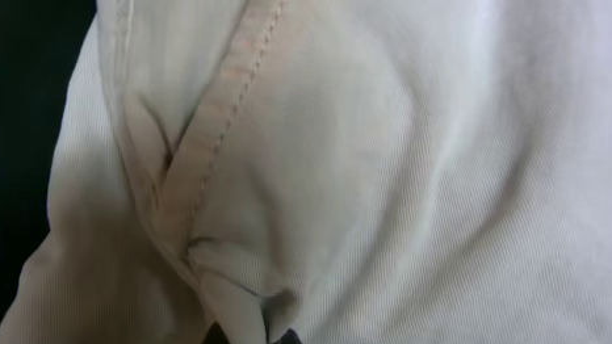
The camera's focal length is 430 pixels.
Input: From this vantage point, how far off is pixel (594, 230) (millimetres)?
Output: around 127 mm
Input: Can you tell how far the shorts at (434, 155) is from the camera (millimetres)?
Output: around 128 mm
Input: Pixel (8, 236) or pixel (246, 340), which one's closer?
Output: pixel (246, 340)
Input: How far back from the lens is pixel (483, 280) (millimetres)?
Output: around 119 mm
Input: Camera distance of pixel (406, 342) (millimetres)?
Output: around 113 mm
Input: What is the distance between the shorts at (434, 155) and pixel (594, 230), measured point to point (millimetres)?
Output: around 49 mm
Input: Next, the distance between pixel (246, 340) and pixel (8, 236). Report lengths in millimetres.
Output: around 79 mm
